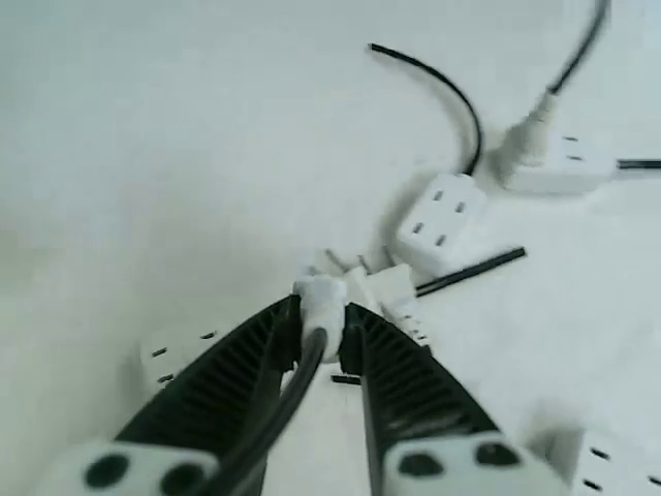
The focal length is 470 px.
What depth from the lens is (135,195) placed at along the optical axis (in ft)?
0.870

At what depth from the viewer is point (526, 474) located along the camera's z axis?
0.235 ft

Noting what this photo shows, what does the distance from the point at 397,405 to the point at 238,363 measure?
3.5 cm

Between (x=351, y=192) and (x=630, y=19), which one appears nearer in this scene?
(x=351, y=192)

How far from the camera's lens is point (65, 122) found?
292mm

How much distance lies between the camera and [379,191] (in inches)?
10.11

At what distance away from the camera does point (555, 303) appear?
0.226m

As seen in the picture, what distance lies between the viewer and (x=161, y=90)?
298 millimetres

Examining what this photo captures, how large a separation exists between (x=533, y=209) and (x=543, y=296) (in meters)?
0.048

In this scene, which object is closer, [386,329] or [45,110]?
[386,329]

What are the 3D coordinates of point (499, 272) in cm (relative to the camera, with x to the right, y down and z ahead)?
(8.7, 1.6, 23.4)

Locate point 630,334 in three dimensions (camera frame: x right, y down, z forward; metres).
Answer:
(0.142, 0.043, 0.219)

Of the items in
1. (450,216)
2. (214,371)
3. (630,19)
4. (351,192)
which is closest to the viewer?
(214,371)

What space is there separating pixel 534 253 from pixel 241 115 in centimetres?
18.3

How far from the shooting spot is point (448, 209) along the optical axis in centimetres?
22.2

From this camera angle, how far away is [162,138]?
0.921ft

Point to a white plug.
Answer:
(319, 295)

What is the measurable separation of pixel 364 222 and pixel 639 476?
158 mm
